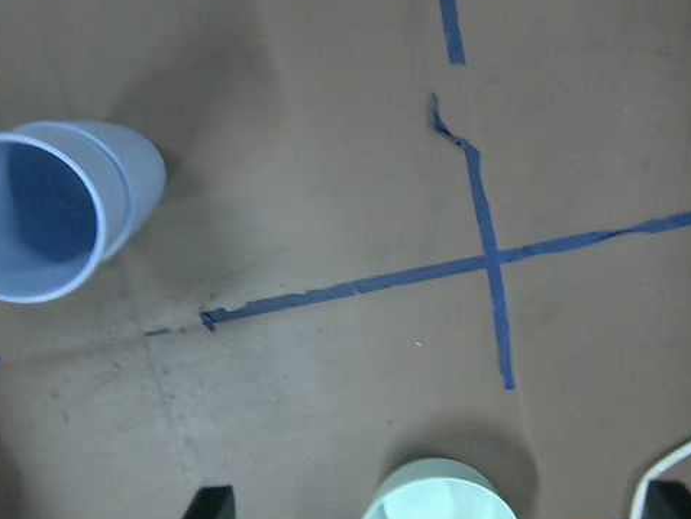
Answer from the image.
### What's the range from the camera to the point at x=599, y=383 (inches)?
That's 18.9in.

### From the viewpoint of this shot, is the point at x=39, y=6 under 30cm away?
No

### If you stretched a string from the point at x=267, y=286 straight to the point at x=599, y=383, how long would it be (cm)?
Roughly 25.1cm in a straight line.

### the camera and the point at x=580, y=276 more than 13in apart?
Yes

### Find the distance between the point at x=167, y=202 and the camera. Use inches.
Roughly 18.1in from the viewpoint.

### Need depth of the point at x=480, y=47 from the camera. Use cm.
The camera is 42.1cm from the point at x=480, y=47.

